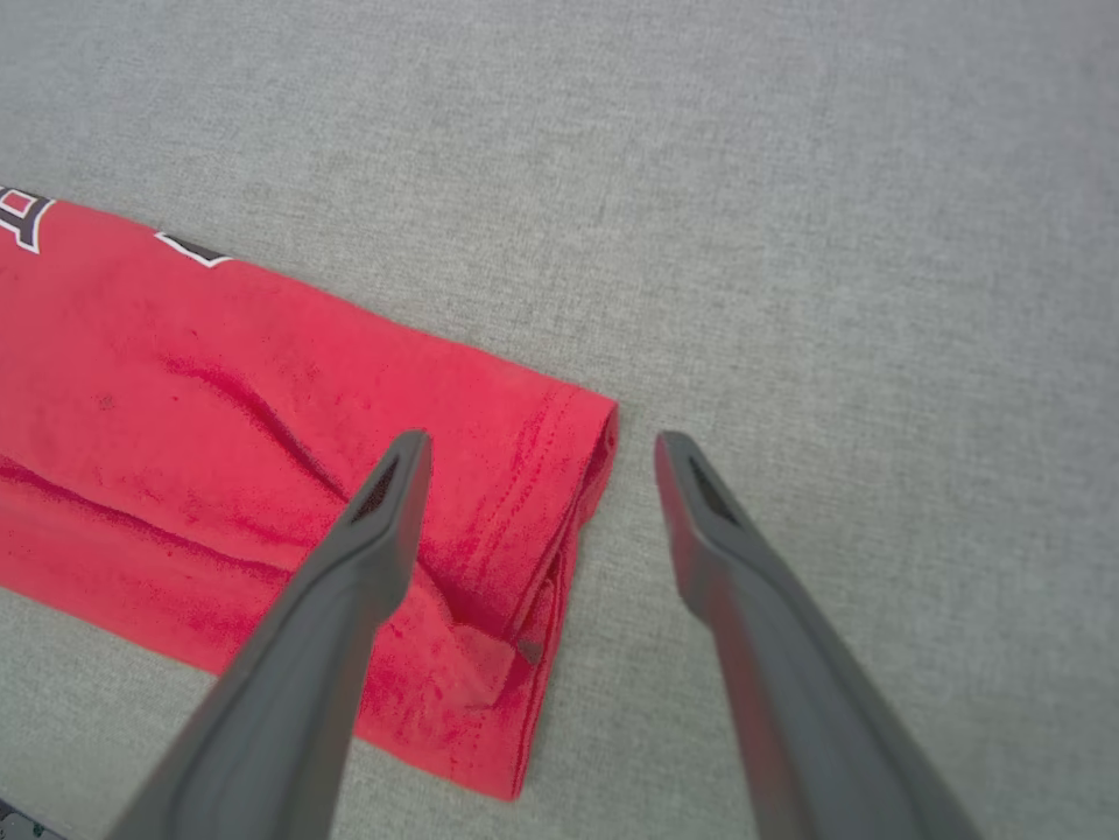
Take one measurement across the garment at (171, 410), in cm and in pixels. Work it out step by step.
Real size ~ 13.3 cm
Edges: (92, 623), (229, 258)
Size in the image = sqrt((229 - 92)**2 + (623 - 258)**2) = 390 px
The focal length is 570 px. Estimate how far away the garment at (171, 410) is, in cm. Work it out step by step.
Depth = focal length * real size / size in the image = 570 * 13.3 / 390 = 19.4 cm
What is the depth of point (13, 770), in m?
0.189
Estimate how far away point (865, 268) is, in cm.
18.1
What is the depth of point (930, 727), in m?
0.148
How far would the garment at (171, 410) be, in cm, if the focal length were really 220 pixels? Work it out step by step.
Depth = focal length * real size / size in the image = 220 * 13.3 / 390 = 7.5 cm
